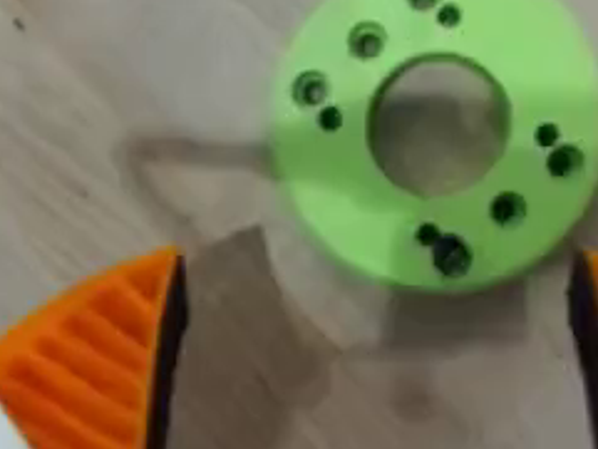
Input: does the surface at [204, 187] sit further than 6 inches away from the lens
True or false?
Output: true
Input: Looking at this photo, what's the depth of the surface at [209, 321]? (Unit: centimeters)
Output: 26.6 centimeters
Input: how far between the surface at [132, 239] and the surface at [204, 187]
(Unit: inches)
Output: 1.0 inches
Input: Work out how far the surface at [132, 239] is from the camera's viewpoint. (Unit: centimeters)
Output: 26.8 centimeters
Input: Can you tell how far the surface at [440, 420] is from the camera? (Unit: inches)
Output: 10.2 inches
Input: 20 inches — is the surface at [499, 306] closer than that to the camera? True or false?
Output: true
